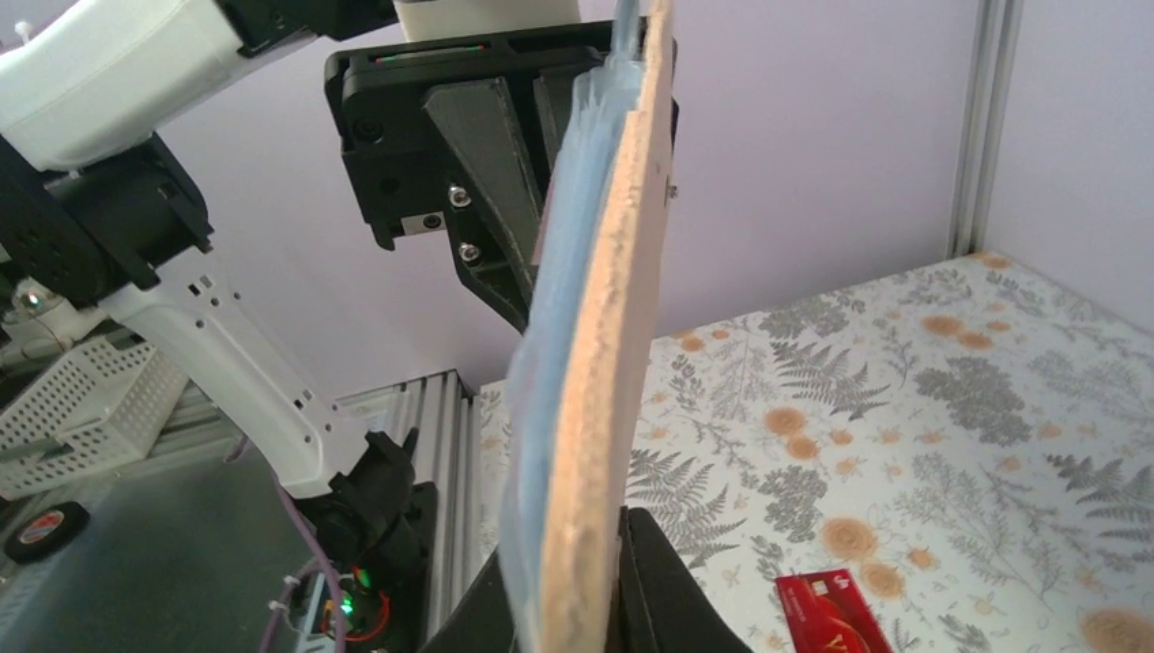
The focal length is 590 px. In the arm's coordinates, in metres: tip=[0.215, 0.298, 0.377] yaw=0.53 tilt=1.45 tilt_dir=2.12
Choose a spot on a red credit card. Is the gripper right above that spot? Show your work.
Red credit card: pixel (830, 619)
Going straight down, the gripper lands: below the image
Offset right in the image ≈ 0.110 m
Offset up in the image ≈ 0.190 m
Image right, in the arm's axes = (cos(yaw), sin(yaw)) = (cos(0.53), sin(0.53)) = (0.863, 0.506)
Image up, in the arm's axes = (-sin(yaw), cos(yaw)) = (-0.506, 0.863)
Move = offset right × image right + offset up × image up = 0.110 × (0.863, 0.506) + 0.190 × (-0.506, 0.863) = (-0.001, 0.220) m
Target = tip + move = (0.215, 0.298) + (-0.001, 0.220) = (0.214, 0.518) m
Distance to move = √((-0.001)² + 0.220²) = 0.220 m
Lined up (within 0.02 m)? 0.220 ≥ 0.02, so no
